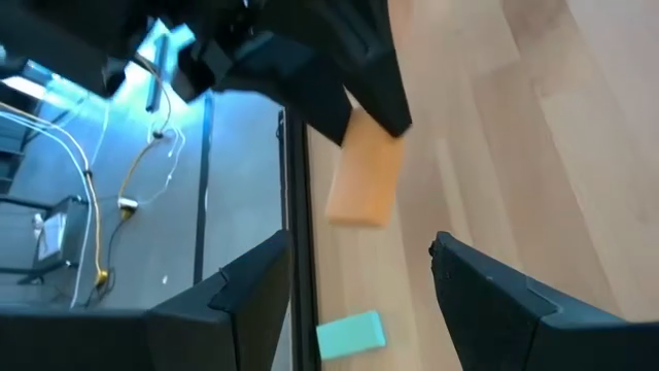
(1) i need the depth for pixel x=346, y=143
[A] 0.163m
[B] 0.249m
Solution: [A] 0.163m
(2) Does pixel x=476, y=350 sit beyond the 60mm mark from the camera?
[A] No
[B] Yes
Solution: [B] Yes
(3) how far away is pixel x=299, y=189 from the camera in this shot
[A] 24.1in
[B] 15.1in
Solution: [B] 15.1in
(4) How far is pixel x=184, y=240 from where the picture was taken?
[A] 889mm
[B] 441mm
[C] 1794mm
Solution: [C] 1794mm
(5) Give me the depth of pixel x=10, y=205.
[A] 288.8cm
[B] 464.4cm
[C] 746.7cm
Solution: [A] 288.8cm
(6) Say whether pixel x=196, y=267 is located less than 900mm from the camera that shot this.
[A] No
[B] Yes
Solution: [A] No
